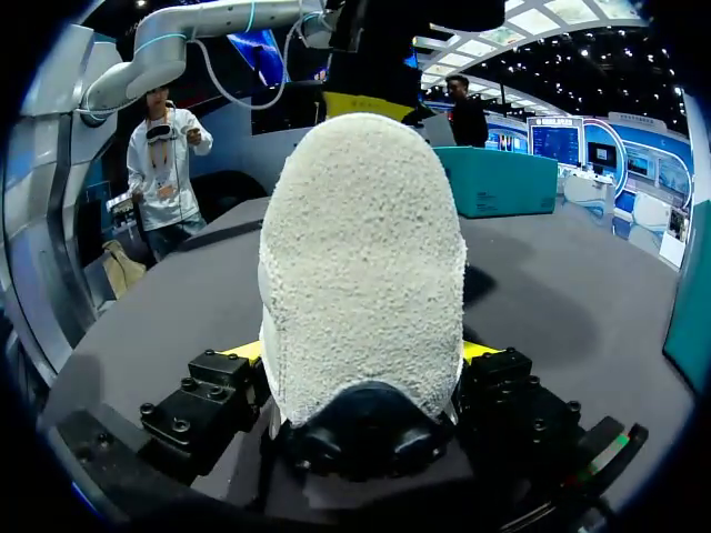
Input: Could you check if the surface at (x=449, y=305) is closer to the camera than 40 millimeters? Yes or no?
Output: No
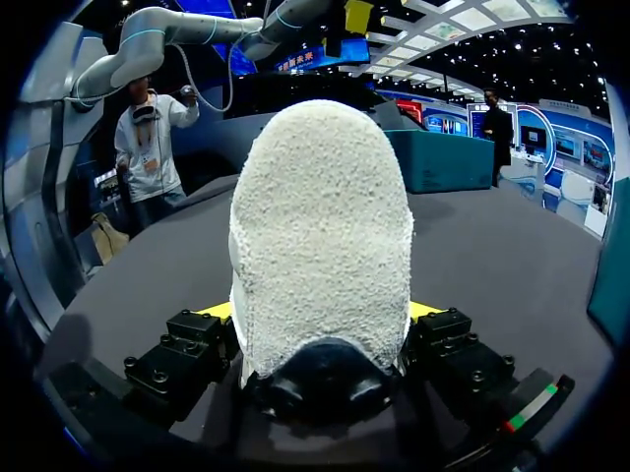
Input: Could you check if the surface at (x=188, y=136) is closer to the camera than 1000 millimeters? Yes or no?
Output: No
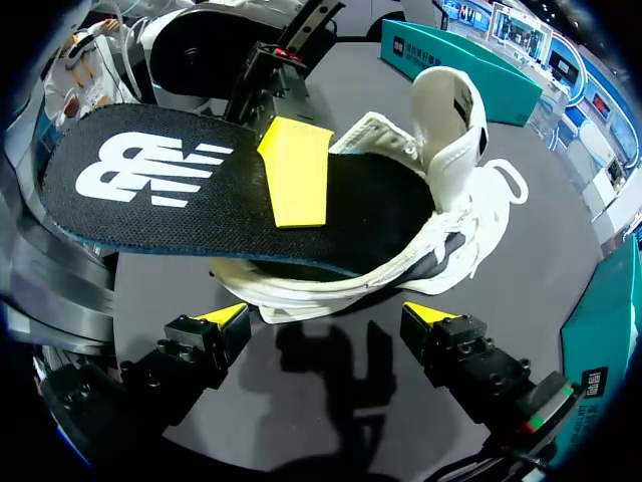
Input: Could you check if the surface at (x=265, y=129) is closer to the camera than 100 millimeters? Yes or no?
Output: Yes
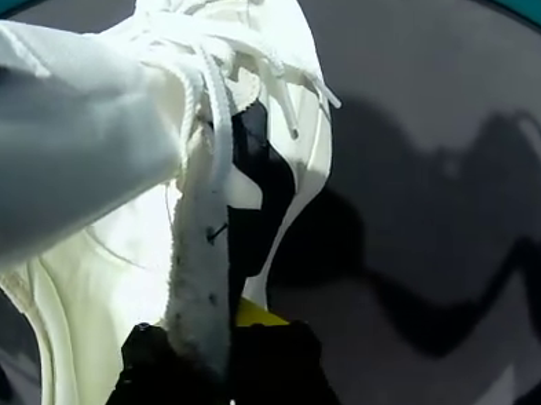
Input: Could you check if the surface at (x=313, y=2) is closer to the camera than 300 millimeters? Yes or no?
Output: Yes
